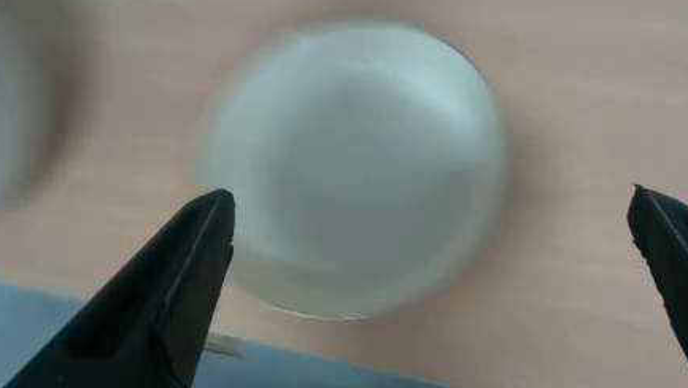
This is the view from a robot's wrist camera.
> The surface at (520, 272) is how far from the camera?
about 224 mm
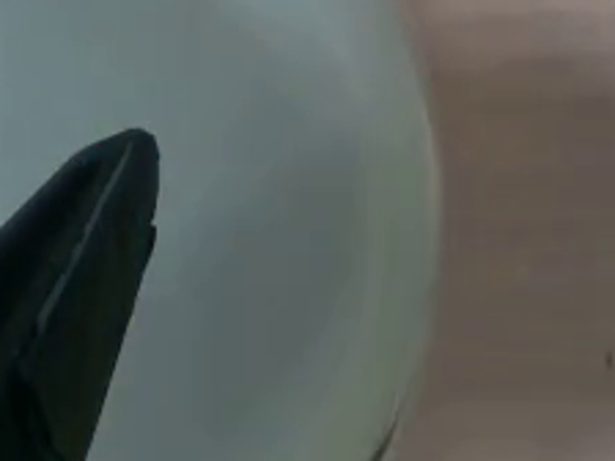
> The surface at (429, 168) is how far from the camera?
about 141 mm
